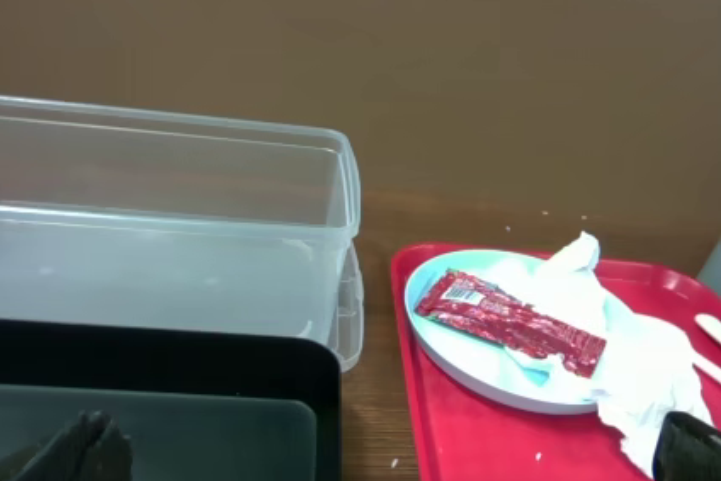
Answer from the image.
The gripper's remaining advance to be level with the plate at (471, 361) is 239 mm.
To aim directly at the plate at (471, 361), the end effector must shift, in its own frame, down.
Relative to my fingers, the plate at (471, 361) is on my right.
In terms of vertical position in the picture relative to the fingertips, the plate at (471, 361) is further up.
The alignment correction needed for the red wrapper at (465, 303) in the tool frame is 55 mm right and 148 mm down.
